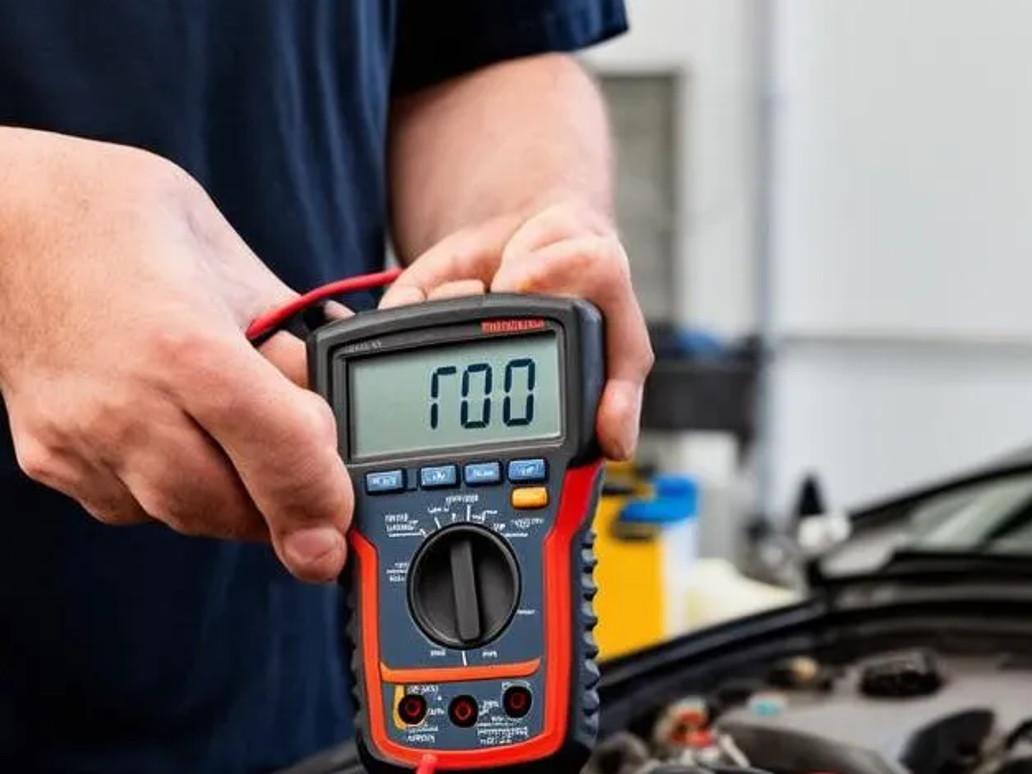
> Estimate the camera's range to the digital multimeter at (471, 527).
4.9 ft
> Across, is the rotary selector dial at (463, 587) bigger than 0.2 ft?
No
